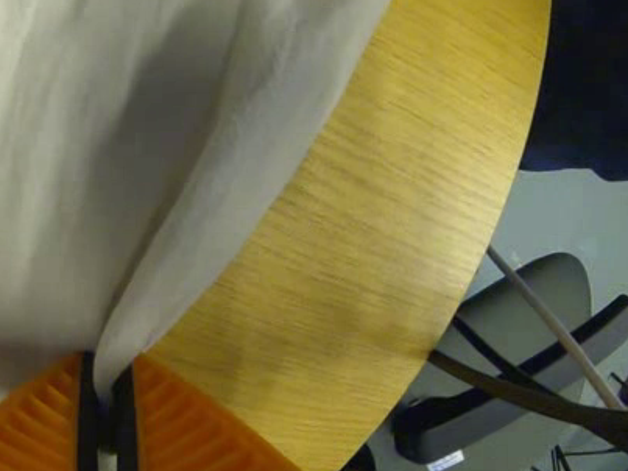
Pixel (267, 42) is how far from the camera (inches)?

5.3

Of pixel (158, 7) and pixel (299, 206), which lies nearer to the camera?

pixel (158, 7)

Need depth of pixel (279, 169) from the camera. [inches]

6.0

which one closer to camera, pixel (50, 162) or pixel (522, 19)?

pixel (50, 162)

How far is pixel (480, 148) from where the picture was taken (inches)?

7.0

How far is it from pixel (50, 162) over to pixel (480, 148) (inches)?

5.8

